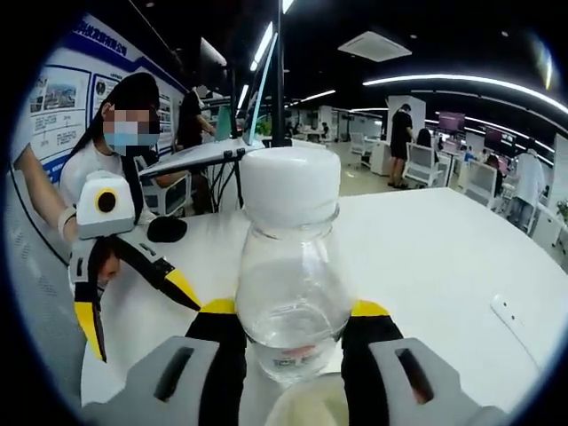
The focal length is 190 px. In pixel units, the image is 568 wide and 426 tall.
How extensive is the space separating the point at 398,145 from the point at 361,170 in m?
1.424

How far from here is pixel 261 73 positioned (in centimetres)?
28.1

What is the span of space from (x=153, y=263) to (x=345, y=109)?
6.080 metres

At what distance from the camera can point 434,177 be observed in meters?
2.025

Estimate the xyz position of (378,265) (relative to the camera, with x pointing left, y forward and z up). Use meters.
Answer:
(-0.131, 0.257, -0.077)

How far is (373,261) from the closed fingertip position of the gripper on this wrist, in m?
0.181

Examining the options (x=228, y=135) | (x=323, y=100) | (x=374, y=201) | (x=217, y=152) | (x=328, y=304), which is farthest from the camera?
(x=323, y=100)

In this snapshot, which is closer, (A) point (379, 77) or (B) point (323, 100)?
(A) point (379, 77)

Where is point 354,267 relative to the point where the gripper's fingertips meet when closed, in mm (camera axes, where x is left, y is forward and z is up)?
(-79, 129, -22)

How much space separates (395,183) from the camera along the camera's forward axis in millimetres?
2806

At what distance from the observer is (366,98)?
462.9 centimetres

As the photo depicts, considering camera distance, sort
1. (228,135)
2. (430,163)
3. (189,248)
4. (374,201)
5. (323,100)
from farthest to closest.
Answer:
(323,100)
(430,163)
(228,135)
(374,201)
(189,248)

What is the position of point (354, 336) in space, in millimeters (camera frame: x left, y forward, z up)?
(-29, 70, -56)

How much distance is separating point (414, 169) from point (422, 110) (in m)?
3.944

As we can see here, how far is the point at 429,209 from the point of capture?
440 mm

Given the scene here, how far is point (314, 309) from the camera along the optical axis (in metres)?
0.074

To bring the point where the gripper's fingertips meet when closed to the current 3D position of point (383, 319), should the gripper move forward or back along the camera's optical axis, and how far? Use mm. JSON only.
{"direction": "back", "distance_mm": 50}

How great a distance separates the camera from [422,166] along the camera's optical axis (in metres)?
2.025

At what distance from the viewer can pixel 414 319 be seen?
0.531 ft

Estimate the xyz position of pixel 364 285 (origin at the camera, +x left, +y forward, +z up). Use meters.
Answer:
(-0.096, 0.225, -0.094)

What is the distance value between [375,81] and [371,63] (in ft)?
2.455

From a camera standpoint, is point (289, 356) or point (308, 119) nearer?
point (289, 356)

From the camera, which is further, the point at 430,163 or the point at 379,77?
the point at 379,77

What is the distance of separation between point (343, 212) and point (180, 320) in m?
0.380

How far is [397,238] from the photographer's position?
0.321m

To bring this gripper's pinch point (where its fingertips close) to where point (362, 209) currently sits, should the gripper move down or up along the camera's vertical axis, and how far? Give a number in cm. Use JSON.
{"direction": "up", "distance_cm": 7.1}

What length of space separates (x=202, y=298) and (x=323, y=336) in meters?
0.184
